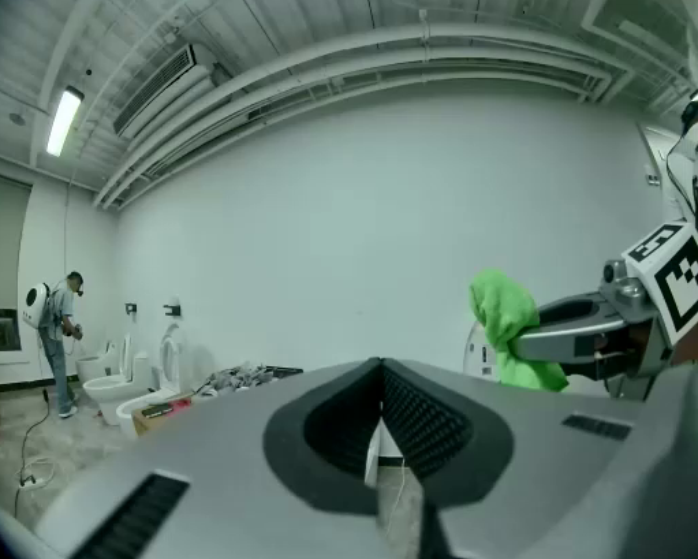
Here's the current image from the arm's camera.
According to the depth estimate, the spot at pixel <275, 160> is 1.3 m from the camera.
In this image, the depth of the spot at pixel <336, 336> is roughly 1.2 m.
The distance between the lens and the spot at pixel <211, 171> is 1.6 m.
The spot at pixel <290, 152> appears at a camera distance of 1.3 m.
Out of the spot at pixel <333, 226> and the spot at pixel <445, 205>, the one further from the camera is the spot at pixel <333, 226>.
